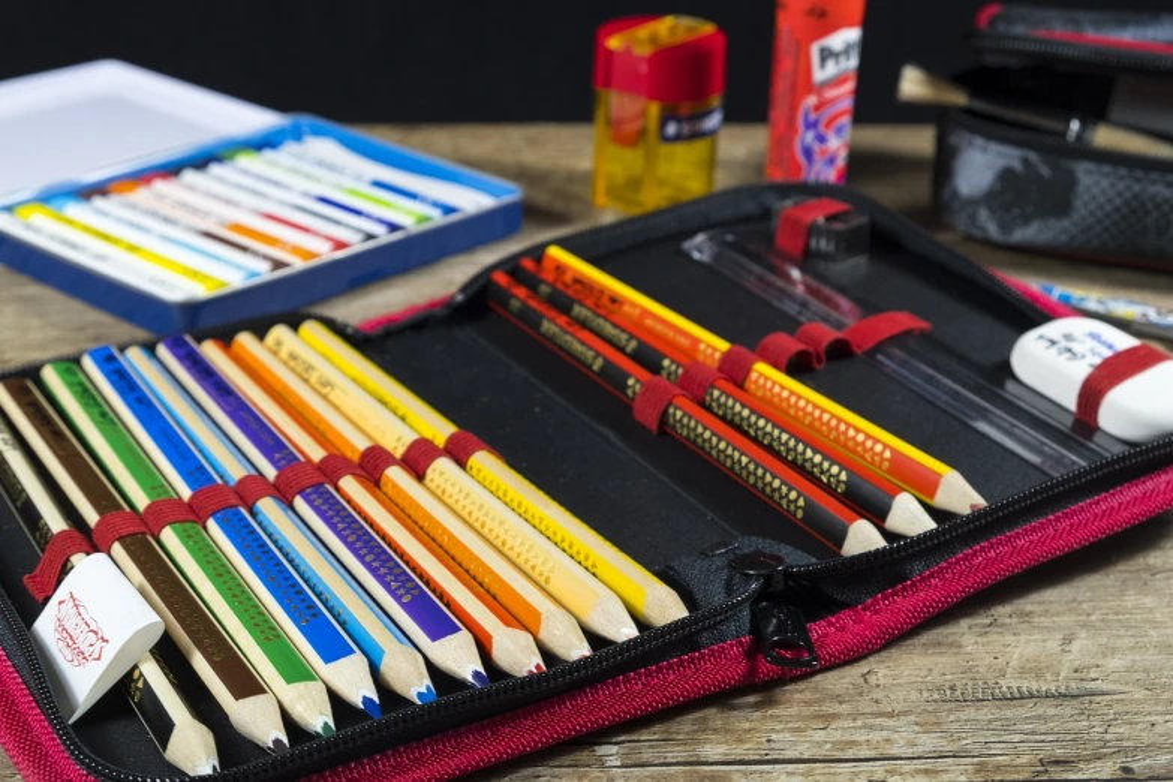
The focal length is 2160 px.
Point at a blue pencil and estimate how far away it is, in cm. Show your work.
Location: (237, 537)
Endpoints: (90, 351), (378, 713)
Size in pixels = √((378 − 90)² + (713 − 351)²) = 463 px
Real size ≈ 12.3 cm
Distance = focal length × real size ÷ size in pixels = 2160 × 12.3 ÷ 463 = 57.4 cm
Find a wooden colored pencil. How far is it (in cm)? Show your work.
Location: (766, 384)
Endpoints: (544, 255), (981, 504)
Size in pixels = √((981 − 544)² + (504 − 255)²) = 503 px
Real size ≈ 15.3 cm
Distance = focal length × real size ÷ size in pixels = 2160 × 15.3 ÷ 503 = 65.7 cm
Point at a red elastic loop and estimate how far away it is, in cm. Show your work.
Location: (883, 328)
Endpoints: (844, 336), (926, 321)
Size in pixels = √((926 − 844)² + (336 − 321)²) = 83 px
Real size ≈ 2.7 cm
Distance = focal length × real size ÷ size in pixels = 2160 × 2.7 ÷ 83 = 70.3 cm
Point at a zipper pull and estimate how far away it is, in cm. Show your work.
Location: (776, 614)
Endpoints: (752, 552), (797, 667)
Size in pixels = √((797 − 752)² + (667 − 552)²) = 123 px
Real size ≈ 3.3 cm
Distance = focal length × real size ÷ size in pixels = 2160 × 3.3 ÷ 123 = 58.0 cm
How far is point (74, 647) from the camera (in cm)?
53.9
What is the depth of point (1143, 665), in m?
0.59
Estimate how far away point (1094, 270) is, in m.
0.84
